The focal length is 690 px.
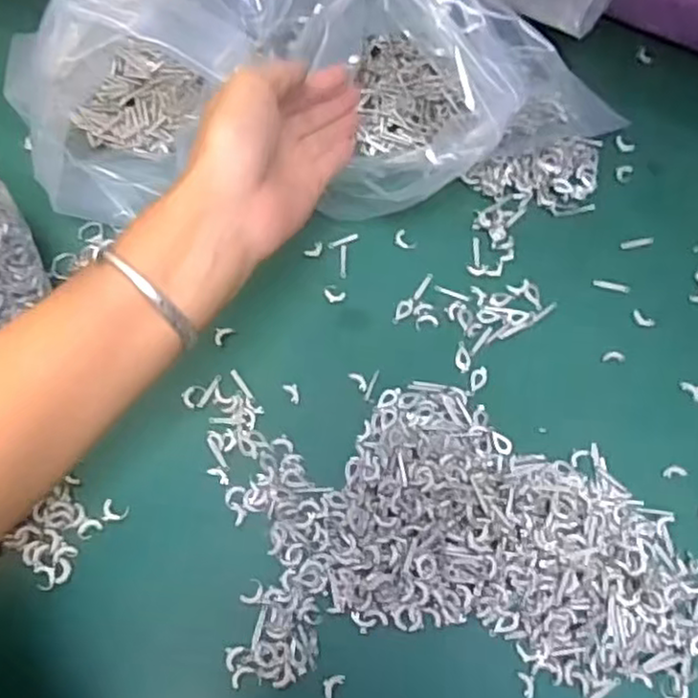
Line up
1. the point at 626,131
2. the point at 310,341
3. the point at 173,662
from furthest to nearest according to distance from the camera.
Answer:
the point at 626,131
the point at 310,341
the point at 173,662

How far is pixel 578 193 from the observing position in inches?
20.08

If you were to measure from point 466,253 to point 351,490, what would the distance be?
18.5 cm

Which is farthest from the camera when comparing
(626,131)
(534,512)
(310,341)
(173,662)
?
(626,131)

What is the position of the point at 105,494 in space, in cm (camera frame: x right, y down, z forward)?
(-14.5, 8.7, 39.6)

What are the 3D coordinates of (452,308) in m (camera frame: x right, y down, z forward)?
(0.066, -0.025, 0.465)

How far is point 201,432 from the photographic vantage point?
416mm

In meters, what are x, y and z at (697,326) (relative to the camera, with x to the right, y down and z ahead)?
(0.227, -0.013, 0.477)

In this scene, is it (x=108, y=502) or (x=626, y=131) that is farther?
(x=626, y=131)

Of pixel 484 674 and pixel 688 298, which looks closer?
pixel 484 674

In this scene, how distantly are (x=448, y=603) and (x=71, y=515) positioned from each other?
0.22 meters

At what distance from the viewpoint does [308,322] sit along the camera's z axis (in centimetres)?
45.3

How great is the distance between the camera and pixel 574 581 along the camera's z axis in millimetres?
394

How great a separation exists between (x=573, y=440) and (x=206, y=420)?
226 mm

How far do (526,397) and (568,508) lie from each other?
0.07m

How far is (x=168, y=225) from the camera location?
0.29m

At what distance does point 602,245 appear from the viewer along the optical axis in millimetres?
499

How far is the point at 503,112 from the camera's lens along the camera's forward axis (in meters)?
0.41

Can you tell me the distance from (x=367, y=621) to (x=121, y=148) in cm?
35.8

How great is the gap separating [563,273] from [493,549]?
7.78 inches

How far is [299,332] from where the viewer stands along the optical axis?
17.70 inches

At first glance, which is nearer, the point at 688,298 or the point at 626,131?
the point at 688,298

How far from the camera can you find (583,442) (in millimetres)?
437
